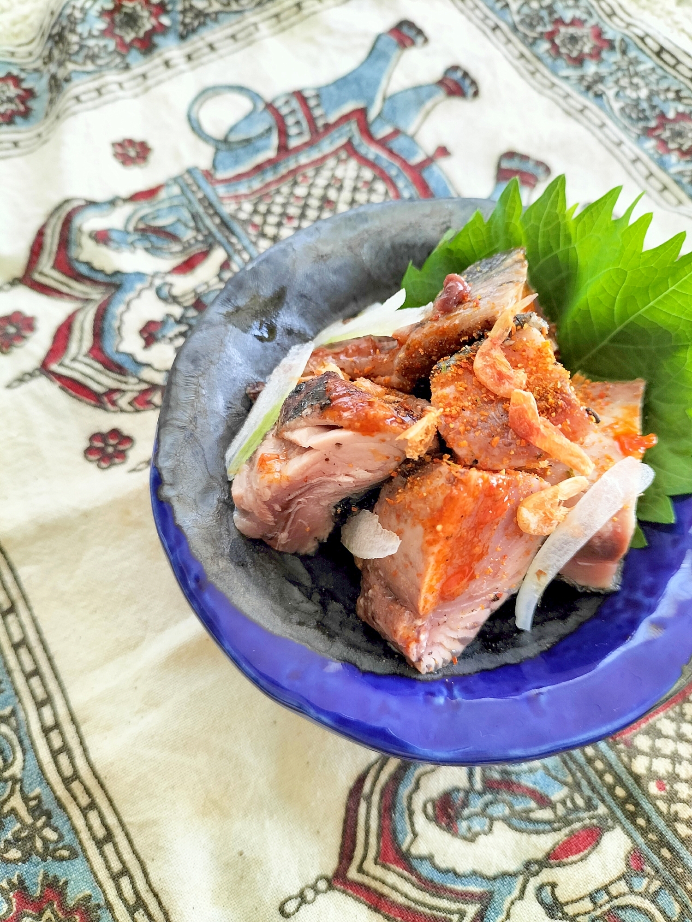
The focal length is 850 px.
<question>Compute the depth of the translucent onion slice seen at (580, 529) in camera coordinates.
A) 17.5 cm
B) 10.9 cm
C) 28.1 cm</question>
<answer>A</answer>
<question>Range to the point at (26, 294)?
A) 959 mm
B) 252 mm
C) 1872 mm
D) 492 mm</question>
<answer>B</answer>
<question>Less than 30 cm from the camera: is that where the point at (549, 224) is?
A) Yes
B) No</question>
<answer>A</answer>
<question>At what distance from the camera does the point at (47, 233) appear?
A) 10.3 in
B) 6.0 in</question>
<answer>A</answer>
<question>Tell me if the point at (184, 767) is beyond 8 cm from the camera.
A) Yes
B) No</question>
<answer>A</answer>
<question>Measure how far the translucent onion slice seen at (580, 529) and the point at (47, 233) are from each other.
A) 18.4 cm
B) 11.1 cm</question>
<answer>A</answer>
